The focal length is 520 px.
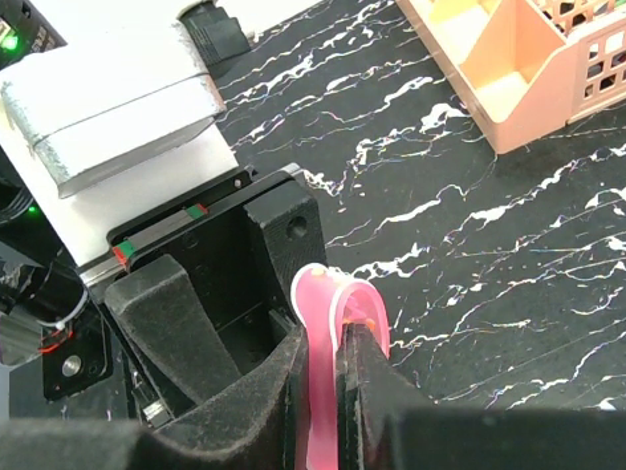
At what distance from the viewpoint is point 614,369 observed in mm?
334

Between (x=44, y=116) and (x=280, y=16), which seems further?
(x=280, y=16)

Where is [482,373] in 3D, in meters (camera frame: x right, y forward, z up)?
(0.123, 0.365, -0.101)

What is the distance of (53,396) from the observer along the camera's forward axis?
49.2cm

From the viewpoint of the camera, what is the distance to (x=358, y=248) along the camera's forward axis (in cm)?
45.9

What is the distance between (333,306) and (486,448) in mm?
90

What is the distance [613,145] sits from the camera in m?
0.422

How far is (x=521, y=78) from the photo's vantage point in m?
0.488

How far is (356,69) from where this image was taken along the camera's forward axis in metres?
0.580

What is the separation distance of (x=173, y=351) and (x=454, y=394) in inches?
10.61

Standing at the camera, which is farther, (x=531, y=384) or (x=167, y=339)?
(x=531, y=384)

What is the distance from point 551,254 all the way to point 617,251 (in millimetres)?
48

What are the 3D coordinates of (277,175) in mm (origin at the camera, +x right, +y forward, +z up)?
(-11, 173, 19)

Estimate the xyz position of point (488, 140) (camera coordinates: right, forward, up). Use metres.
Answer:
(0.158, 0.465, 0.085)

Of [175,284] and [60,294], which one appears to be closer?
[175,284]

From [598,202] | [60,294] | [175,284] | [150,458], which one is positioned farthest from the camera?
[60,294]

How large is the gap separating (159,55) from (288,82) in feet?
1.660

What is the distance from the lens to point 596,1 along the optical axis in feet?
1.505

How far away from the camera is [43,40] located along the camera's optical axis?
20.2 cm

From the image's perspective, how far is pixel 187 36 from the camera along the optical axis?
0.408 feet

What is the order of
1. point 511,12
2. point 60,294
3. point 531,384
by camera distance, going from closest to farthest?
point 531,384 < point 511,12 < point 60,294

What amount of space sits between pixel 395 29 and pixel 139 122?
533 mm

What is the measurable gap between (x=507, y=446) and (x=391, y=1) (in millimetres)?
657
